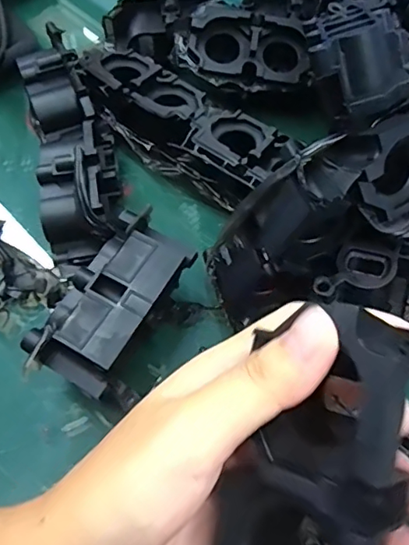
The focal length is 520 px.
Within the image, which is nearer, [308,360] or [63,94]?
[308,360]

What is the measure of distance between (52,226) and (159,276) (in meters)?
0.091

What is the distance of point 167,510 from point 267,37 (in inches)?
14.10

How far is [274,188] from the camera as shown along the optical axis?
0.928ft

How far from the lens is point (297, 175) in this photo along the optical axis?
0.273 m

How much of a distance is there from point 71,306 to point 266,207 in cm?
12.0

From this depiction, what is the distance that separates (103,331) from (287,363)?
15.1 cm

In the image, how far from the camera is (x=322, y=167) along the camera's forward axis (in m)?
0.270

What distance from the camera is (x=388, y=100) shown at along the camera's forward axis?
26.9 cm

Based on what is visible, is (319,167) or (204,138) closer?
(319,167)

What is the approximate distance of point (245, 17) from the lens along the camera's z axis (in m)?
0.390

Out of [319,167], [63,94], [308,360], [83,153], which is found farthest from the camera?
[63,94]

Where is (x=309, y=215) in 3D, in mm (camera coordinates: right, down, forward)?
(52, -29, 259)

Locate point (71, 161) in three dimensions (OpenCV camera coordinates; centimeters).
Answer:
(-8.6, -7.2, 33.1)

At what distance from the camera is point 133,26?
42.5cm

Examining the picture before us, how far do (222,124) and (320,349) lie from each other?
255mm

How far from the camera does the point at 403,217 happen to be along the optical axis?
278 millimetres

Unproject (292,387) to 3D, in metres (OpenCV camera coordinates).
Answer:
(0.024, 0.031, 0.148)

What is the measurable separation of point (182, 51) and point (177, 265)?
0.653 ft

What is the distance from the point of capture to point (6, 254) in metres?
0.345

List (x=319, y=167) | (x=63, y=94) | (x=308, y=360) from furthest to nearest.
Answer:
(x=63, y=94)
(x=319, y=167)
(x=308, y=360)

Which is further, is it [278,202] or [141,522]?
[278,202]

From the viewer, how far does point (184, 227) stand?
42.8cm
